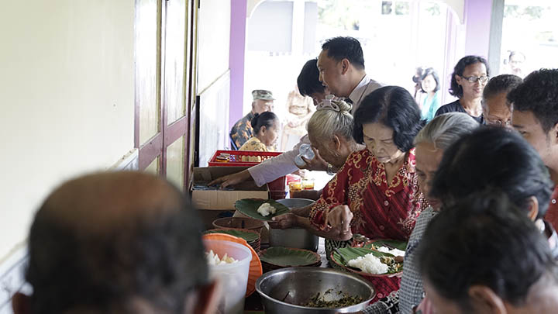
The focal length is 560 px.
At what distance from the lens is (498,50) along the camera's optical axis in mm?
8586

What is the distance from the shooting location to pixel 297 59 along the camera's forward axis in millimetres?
10805

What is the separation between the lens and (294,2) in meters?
10.9

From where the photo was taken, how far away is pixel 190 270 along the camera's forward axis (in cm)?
46

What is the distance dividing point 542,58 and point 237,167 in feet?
27.2

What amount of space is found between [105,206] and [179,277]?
0.27ft

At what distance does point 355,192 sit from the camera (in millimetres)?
2303

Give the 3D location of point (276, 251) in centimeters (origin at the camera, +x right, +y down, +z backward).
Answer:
(-1, 36, -213)

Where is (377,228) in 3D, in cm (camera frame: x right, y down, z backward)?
(39, 28, -221)

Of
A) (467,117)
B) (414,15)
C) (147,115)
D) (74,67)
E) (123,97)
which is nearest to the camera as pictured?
(74,67)

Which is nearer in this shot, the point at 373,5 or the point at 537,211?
the point at 537,211

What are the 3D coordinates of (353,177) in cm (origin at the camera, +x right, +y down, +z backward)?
(31, 9, -232)

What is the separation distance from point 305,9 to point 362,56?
27.1 ft

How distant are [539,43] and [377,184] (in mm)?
8911

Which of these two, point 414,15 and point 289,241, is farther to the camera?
point 414,15

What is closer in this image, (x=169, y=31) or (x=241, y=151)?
(x=169, y=31)

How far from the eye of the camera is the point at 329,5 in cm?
1118

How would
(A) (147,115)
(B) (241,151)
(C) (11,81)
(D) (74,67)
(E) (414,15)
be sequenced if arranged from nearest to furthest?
(C) (11,81)
(D) (74,67)
(A) (147,115)
(B) (241,151)
(E) (414,15)

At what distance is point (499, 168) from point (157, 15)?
67.6 inches

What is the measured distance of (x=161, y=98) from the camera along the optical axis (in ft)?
7.98

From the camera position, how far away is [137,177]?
1.50 feet

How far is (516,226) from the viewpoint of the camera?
2.45 feet

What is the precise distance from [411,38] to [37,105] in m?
11.1
